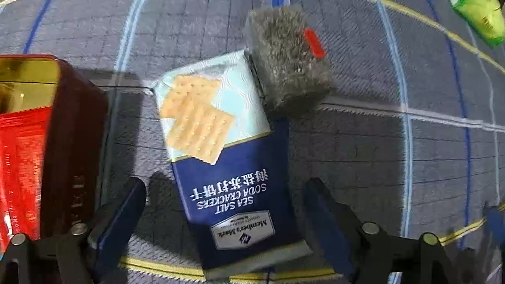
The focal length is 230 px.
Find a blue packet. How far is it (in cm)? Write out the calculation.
Pixel: (236, 200)
Edge pixels: (175, 180), (287, 149)
Apparent size = √((287 − 175)² + (180 − 149)²) = 116 px
Physical size ≈ 6.2 cm
Depth = focal length × physical size ÷ apparent size = 230 × 6.2 ÷ 116 = 12.3 cm
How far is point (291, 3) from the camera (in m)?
0.162
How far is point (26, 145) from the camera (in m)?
0.129
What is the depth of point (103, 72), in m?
0.146
